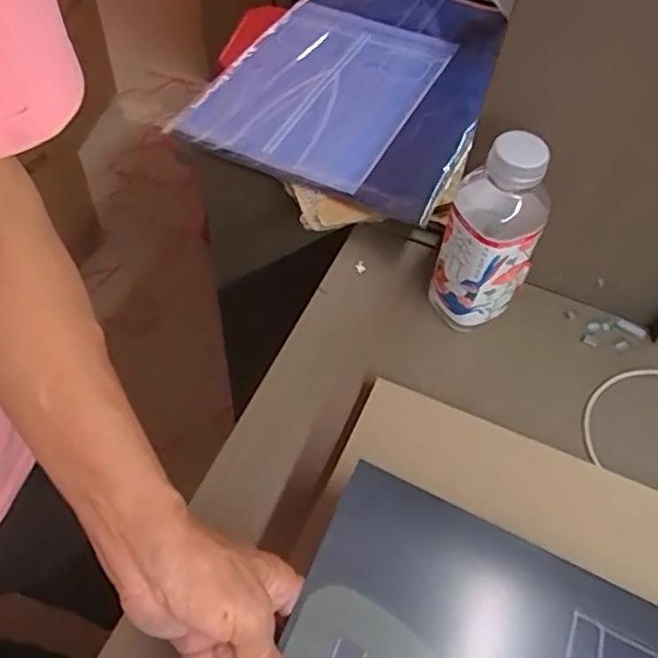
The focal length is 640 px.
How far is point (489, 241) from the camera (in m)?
0.484
